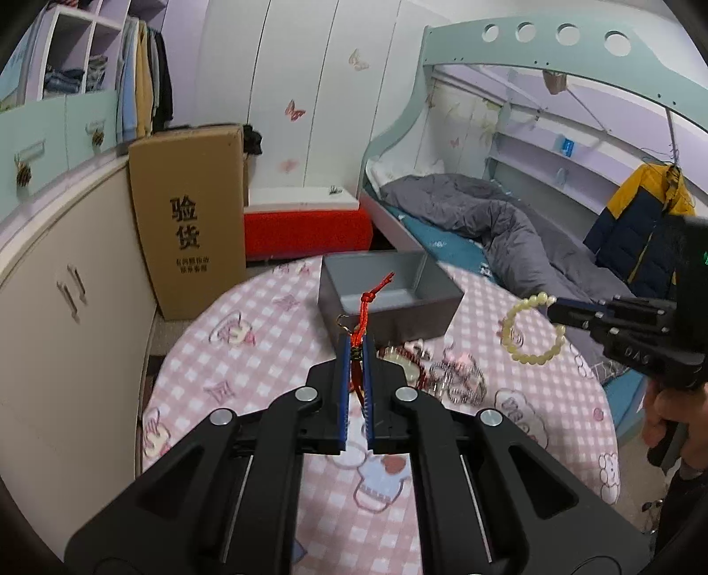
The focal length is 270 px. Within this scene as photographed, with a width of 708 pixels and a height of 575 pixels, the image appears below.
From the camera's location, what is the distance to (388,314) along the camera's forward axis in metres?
0.258

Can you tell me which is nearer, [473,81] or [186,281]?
[186,281]

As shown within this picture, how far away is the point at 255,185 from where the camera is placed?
1568 millimetres

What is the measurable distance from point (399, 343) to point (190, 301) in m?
1.112

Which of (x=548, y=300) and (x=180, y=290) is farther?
(x=180, y=290)

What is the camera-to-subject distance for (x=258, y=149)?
4.328 ft

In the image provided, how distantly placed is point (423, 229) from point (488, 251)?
0.335m

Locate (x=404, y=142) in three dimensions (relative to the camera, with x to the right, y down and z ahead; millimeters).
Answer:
(333, -907, 1730)

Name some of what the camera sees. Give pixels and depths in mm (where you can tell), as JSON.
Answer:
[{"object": "grey box", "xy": [425, 305], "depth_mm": 271}, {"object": "pink-and-white checked tablecloth", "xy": [266, 336], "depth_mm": 283}, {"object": "cardboard box", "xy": [188, 221], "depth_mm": 885}, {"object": "red cord bracelet", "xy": [371, 297]}]

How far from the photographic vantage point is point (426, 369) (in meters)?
0.279

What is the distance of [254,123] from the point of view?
134.6cm

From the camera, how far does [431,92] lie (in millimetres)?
1555

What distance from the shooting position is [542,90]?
1.372 m

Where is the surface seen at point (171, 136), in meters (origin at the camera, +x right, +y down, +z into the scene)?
(-0.674, -0.500, 0.734)

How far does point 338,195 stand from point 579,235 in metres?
1.645

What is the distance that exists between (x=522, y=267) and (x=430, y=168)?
129.0cm

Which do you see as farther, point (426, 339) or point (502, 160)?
point (502, 160)

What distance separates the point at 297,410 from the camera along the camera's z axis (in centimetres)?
6.5
